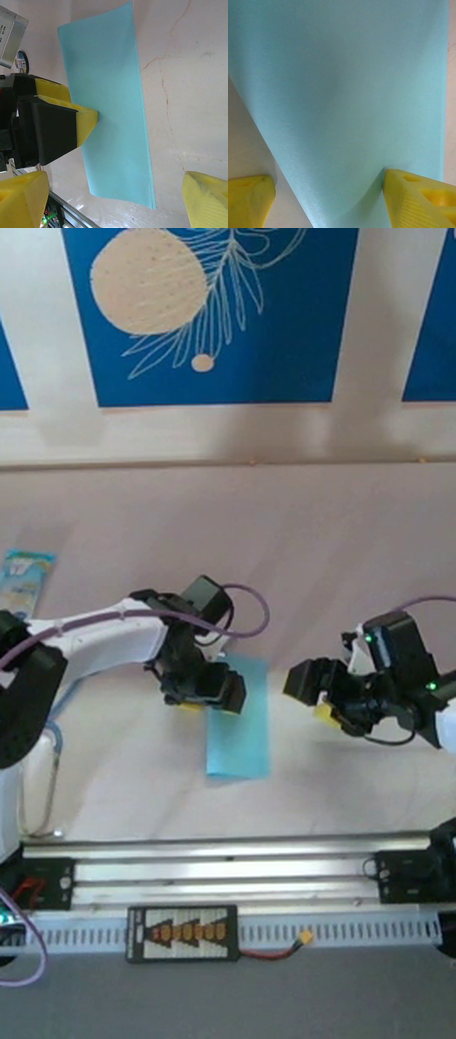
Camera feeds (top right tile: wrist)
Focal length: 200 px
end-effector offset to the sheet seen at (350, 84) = right 0.4in, up 1.7in, forward 0.3in
